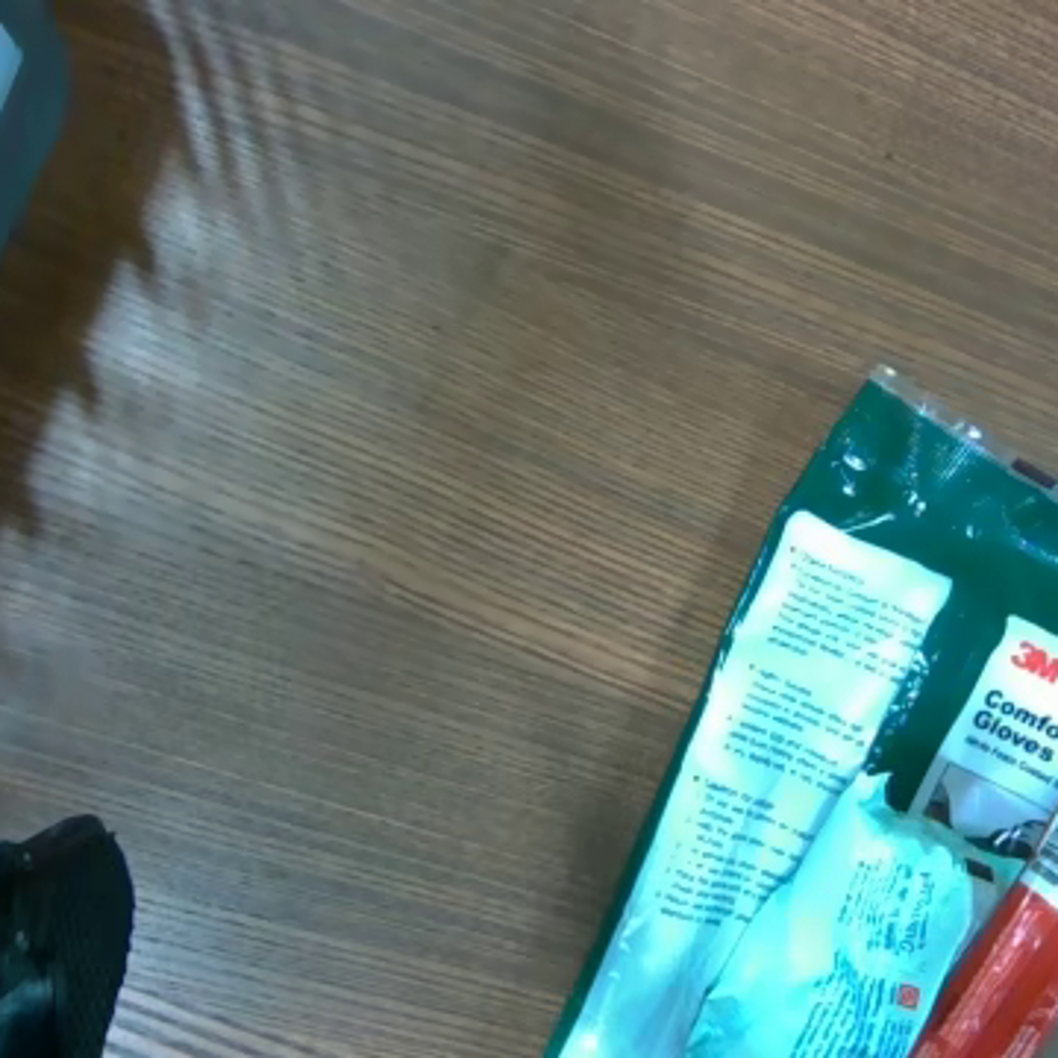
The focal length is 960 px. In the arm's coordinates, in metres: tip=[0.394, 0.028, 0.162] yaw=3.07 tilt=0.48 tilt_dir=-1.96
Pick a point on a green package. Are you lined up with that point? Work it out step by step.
Green package: pixel (956, 636)
Going straight down, the gripper lands at: (564, 649)
Error right in the picture ≈ 0.110 m
Error up in the picture ≈ 0.006 m
Picture right, in the arm's axes = (cos(yaw), sin(yaw)) = (cos(3.07), sin(3.07)) = (-0.997, 0.072)
Picture up, in the arm's axes = (-sin(yaw), cos(yaw)) = (-0.072, -0.997)
Move = error right × picture right + error up × picture up = 0.110 × (-0.997, 0.072) + 0.006 × (-0.072, -0.997) = (-0.110, 0.002) m
New position = tip + move = (0.394, 0.028) + (-0.110, 0.002) = (0.284, 0.030) m
Length of the move = √((-0.110)² + 0.002²) = 0.110 m
Lined up (within 0.02 m)? 0.110 ≥ 0.02, so no
